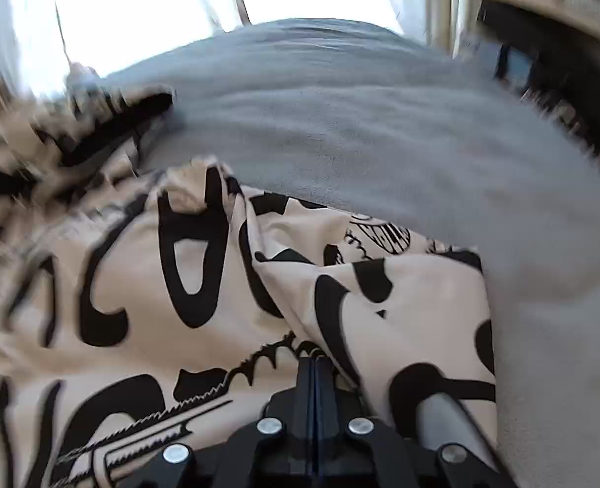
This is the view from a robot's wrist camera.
In this image, the spot at (397,285) is behind the spot at (392,459) by roughly 6.3 cm.
The direct distance between the spot at (235,113) and the spot at (392,459) works out to 31.0 cm.
Measured from the camera, the spot at (235,113) is 28.5 cm away.
The front-to-back separation from the spot at (174,369) back to the spot at (200,197) is 5.6 cm.
Measured point to point, the spot at (359,480) and the spot at (200,197) are 16.1 cm apart.
